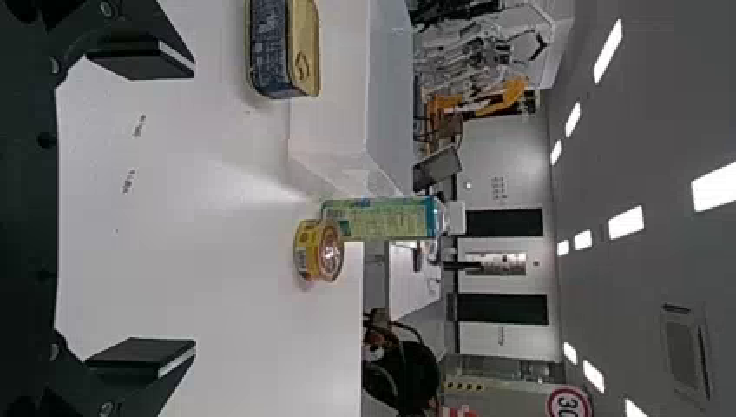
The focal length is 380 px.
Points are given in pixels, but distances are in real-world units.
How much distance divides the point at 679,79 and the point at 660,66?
448 millimetres

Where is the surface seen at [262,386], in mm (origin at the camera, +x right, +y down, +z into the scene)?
(-102, 166, 345)

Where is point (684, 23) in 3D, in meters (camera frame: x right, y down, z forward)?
(2.790, -1.646, 3.362)

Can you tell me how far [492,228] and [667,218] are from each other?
4412mm

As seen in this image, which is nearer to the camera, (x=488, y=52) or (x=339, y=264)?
(x=339, y=264)

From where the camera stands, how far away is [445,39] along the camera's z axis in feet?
15.24

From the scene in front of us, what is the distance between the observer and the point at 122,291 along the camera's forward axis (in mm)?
216

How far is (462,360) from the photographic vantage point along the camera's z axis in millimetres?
8172

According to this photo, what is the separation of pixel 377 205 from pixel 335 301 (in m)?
0.15

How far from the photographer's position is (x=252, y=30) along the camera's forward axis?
34.0cm

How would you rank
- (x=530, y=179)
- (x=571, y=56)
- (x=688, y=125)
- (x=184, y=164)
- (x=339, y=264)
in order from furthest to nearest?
(x=530, y=179), (x=571, y=56), (x=688, y=125), (x=339, y=264), (x=184, y=164)

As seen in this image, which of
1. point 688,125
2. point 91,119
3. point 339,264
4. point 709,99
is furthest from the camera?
point 688,125

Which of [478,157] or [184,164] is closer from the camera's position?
[184,164]

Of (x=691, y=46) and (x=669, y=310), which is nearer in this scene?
(x=691, y=46)

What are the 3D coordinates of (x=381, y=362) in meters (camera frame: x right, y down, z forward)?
(0.032, 0.707, 1.710)

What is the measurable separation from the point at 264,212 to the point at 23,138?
27.7 cm

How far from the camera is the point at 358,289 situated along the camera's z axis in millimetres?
607

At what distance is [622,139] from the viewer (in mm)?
4802

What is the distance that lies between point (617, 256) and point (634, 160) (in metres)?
1.40

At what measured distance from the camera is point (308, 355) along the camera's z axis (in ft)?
1.42

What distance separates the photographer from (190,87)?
0.27 meters

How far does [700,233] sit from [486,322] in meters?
5.42

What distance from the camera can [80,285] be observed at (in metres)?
0.19
